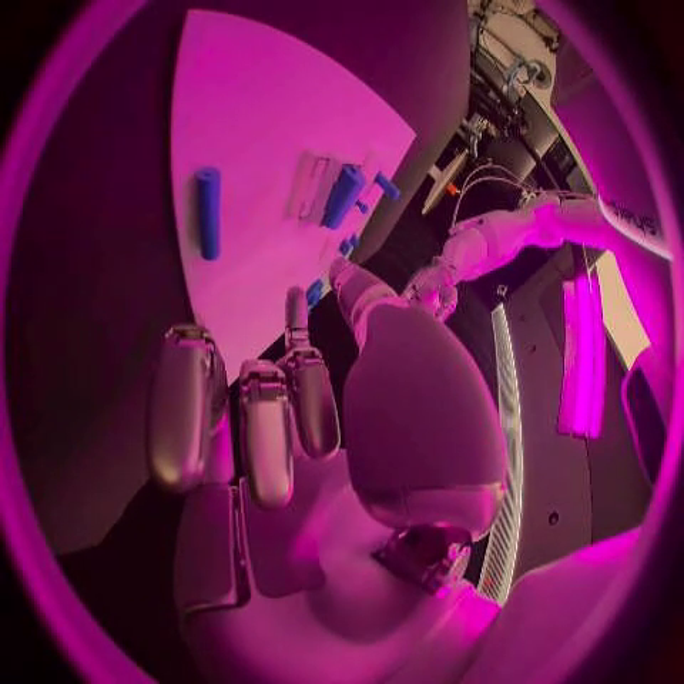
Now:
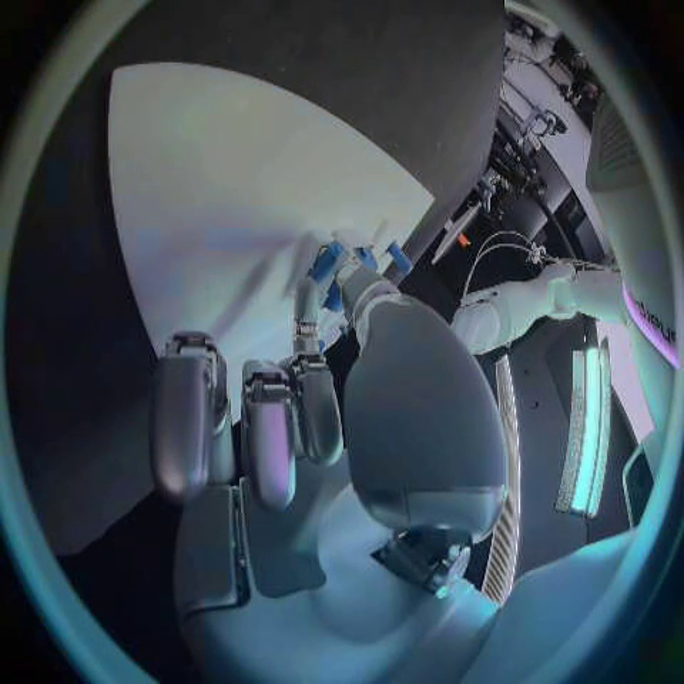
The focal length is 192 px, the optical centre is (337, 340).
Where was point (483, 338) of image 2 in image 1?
[471, 260]
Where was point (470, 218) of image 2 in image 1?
[458, 166]
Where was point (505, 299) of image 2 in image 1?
[491, 227]
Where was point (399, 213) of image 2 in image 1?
[384, 144]
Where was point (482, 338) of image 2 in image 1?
[470, 260]
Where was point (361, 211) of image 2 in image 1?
[351, 137]
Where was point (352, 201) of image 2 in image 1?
[344, 127]
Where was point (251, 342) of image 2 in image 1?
[262, 261]
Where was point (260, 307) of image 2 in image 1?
[271, 220]
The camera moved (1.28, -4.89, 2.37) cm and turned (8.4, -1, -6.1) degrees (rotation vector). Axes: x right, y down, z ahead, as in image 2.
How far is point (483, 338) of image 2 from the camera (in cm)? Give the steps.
Match in image 1: (471, 260)
Lens distortion: too large to triangulate
Depth ≈ 31.7 cm
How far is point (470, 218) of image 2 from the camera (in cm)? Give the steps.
Match in image 1: (458, 166)
Lens distortion: too large to triangulate
Depth ≈ 126.3 cm
